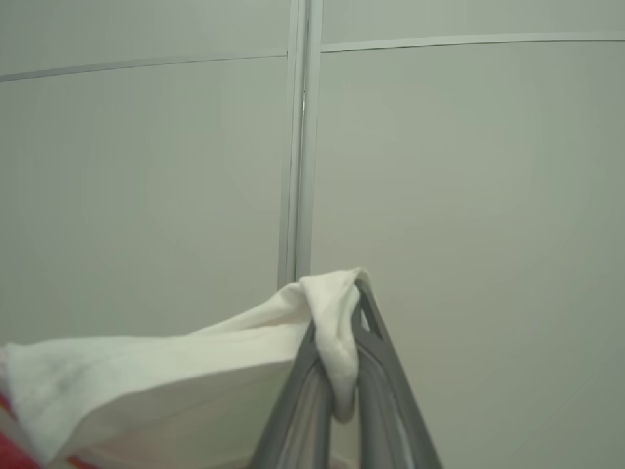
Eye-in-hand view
Q1. Depth-wise, which is further back, pixel <129, 210> or pixel <607, 182>?
A1. pixel <129, 210>

Q2. What depth does the camera see pixel <37, 272> at (mm)? Digits only.
A2. 816

Q3. distance camera pixel <19, 52>
Use mm. Digits only.
A3. 896

Q4. What's the straight distance from pixel <365, 185> over to pixel <19, 52> (mm)? Digits only.
A4. 973

Q5. the camera and pixel <147, 58> more than 1000 millimeters apart?
A5. no

Q6. How far off is pixel <560, 326> from whoever took this picture (mm)? Digits only.
A6. 530

Q7. Is it more than 400 millimeters from the camera to pixel <365, 185>?
A7. yes

